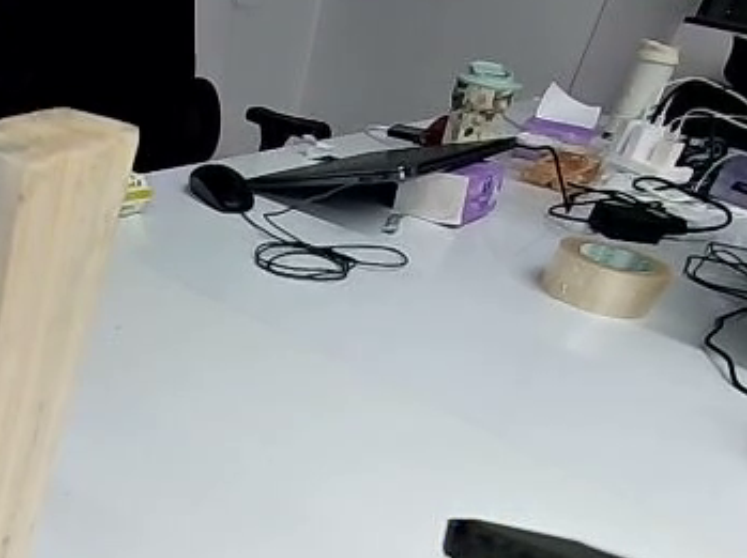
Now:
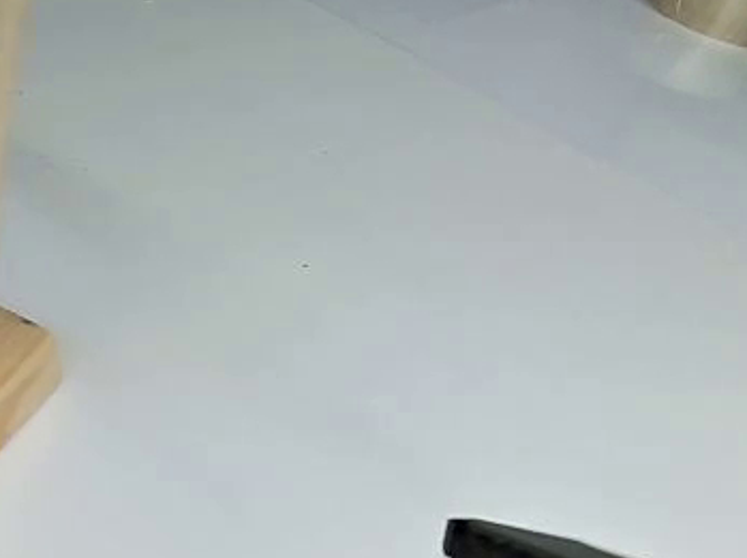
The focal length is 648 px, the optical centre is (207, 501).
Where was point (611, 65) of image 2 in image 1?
[510, 351]
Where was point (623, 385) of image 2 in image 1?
out of view
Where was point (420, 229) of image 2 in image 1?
[357, 526]
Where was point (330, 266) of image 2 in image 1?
out of view
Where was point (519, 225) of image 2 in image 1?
[443, 515]
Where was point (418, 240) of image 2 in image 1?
[356, 537]
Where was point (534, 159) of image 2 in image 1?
[451, 448]
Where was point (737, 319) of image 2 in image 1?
out of view
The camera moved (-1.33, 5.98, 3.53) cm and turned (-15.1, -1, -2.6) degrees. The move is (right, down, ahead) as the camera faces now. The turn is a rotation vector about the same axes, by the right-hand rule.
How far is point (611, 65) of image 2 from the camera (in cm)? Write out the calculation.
Match in image 1: (510, 351)
Lens distortion: small
Corrected for the turn = (510, 351) rotated by (15.1, 1, 2.6) degrees = (567, 169)
Disparity in y = 169 - 65 = 104 px
Pixels from centre = 169 - 501 = -332 px
Depth = (focal length * move down - pixels from centre * move ahead) / disparity = (648 * 5.98 - (-332) * 3.53) / 104 = (3875.04 - (-1171.96)) / 104 = 5047 / 104 = 48.5 cm
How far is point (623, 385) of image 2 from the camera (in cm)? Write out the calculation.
Match in image 1: out of view, so can't triangulate
Depth by eye ~ 28.9 cm
